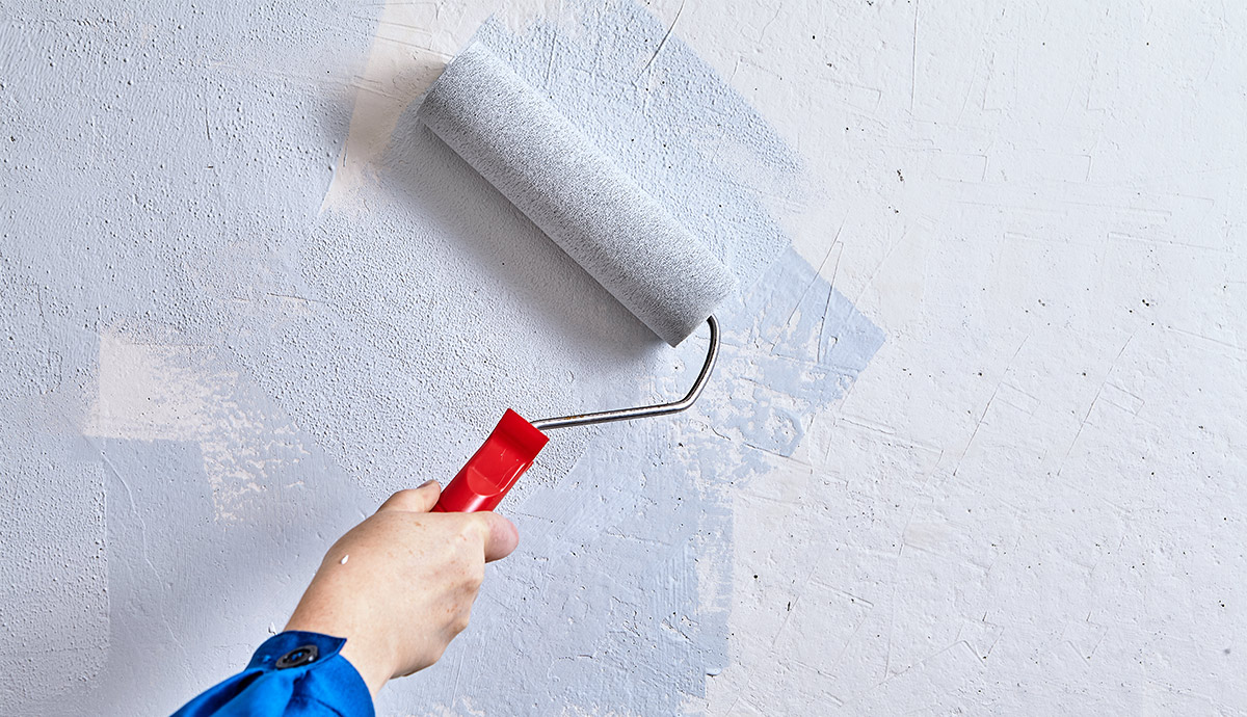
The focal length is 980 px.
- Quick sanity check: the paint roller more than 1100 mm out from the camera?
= Nope
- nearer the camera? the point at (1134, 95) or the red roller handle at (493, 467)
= red roller handle at (493, 467)
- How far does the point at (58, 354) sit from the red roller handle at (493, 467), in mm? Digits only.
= 259
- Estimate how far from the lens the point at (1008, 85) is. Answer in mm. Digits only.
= 566
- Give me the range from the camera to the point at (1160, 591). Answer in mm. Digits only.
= 581
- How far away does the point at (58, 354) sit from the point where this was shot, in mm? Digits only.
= 541
